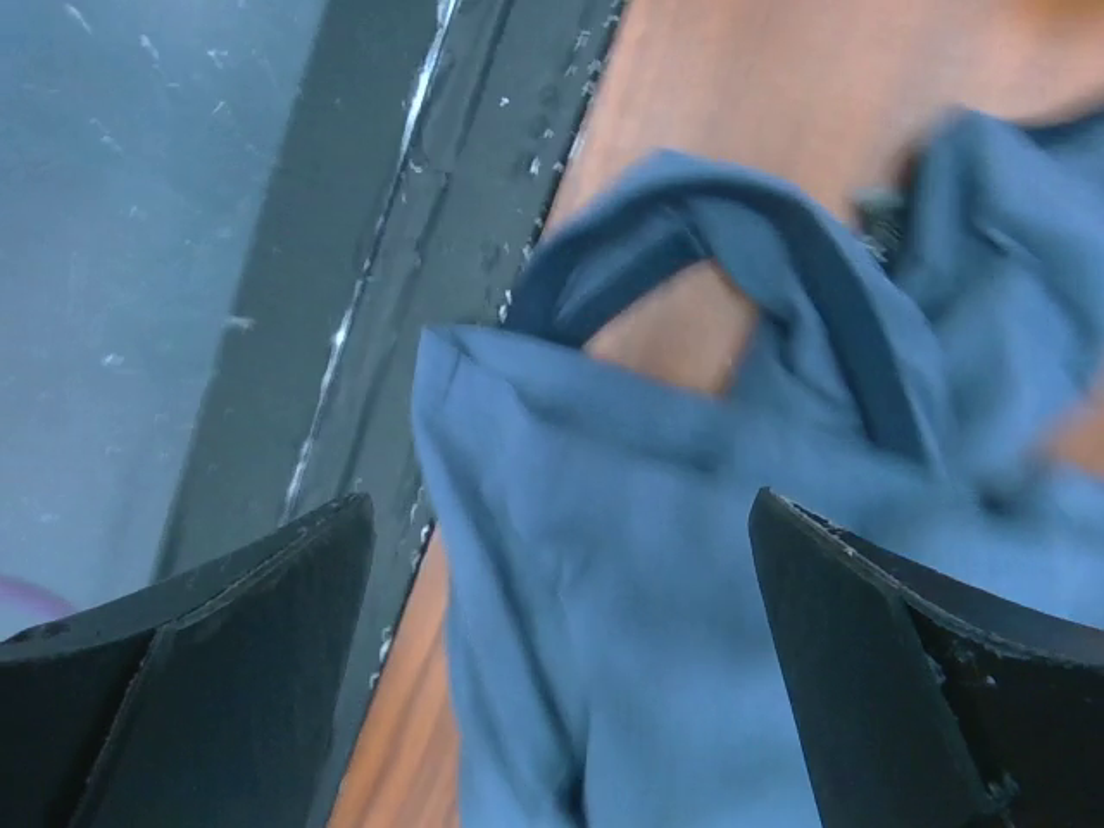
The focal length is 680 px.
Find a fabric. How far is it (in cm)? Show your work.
Pixel: (618, 694)
Opposite edges: (425, 470), (1072, 470)
Apparent size = 1072 - 425 = 647 px
Actual size ≈ 24.3 cm
Depth = focal length × actual size / apparent size = 680 × 24.3 / 647 = 25.5 cm
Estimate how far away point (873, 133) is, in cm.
25.1
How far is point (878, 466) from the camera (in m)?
0.222
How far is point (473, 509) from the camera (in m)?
0.255
